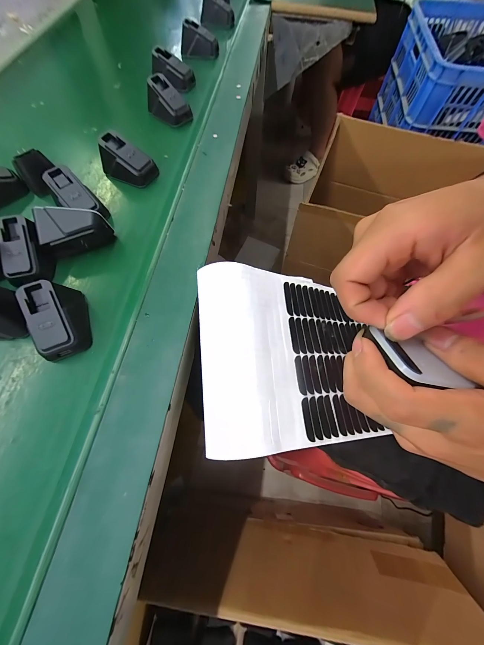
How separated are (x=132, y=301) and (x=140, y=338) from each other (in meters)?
0.05

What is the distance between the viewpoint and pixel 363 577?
44.5 centimetres

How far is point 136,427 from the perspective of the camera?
0.20 m

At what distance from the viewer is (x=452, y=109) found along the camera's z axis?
591 millimetres

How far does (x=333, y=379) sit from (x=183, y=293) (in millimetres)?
176

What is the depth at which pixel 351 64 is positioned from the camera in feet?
3.07

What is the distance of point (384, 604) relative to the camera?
15.91 inches

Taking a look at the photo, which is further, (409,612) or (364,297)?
(409,612)

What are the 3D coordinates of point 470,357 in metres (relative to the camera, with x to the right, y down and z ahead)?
(0.127, 0.020, 0.138)

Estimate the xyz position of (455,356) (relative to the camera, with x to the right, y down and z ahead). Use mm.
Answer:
(122, 20, 142)

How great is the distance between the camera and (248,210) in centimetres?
118.1

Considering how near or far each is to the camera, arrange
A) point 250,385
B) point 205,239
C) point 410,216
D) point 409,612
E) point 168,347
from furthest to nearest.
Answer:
1. point 409,612
2. point 205,239
3. point 168,347
4. point 250,385
5. point 410,216

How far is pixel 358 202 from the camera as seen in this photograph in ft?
2.72

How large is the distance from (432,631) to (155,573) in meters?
0.43

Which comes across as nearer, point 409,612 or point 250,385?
point 250,385

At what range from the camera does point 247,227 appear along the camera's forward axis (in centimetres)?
121.9

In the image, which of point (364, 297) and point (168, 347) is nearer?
point (364, 297)

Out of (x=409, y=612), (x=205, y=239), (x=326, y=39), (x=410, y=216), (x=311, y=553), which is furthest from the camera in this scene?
(x=326, y=39)

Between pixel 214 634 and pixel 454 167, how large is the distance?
3.663 ft

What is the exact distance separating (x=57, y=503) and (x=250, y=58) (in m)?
0.73

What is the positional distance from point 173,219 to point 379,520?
34.75 inches

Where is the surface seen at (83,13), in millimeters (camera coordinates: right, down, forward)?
(-423, -826, 664)

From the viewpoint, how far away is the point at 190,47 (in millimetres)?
473
